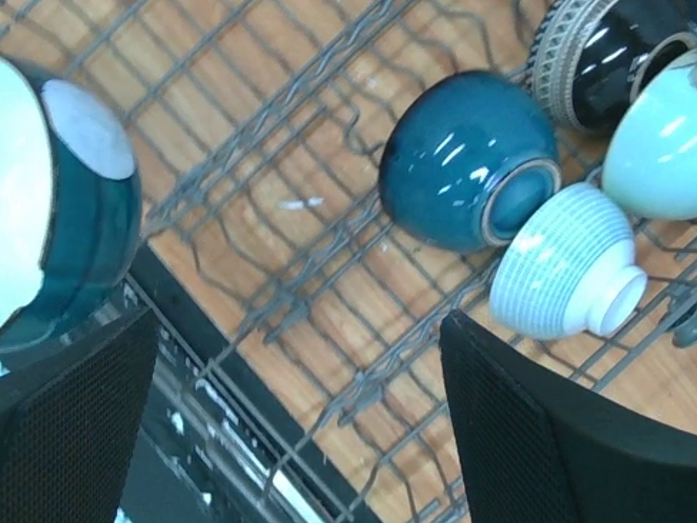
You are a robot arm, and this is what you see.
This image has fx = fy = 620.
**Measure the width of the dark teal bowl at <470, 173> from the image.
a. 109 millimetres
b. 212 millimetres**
a

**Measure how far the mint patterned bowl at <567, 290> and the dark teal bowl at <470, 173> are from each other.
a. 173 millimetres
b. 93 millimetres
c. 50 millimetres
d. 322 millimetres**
b

